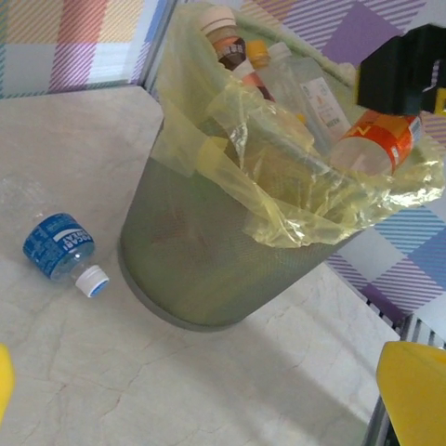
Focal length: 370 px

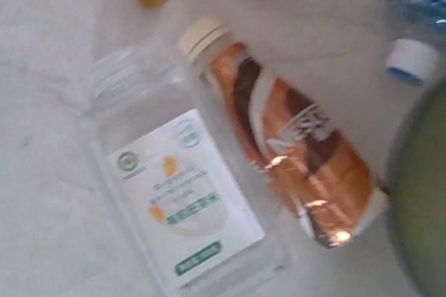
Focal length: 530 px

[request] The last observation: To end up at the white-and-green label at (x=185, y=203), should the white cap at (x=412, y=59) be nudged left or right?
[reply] Left.
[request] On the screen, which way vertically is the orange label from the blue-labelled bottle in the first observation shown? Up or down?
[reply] Up.
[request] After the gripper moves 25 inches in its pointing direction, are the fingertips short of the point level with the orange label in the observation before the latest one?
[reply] No.
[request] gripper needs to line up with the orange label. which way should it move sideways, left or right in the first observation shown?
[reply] Right.
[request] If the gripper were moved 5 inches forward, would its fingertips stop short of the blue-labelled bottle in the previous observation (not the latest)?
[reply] Yes.
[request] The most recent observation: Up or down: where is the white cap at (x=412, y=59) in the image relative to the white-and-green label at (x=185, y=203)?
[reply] Up.
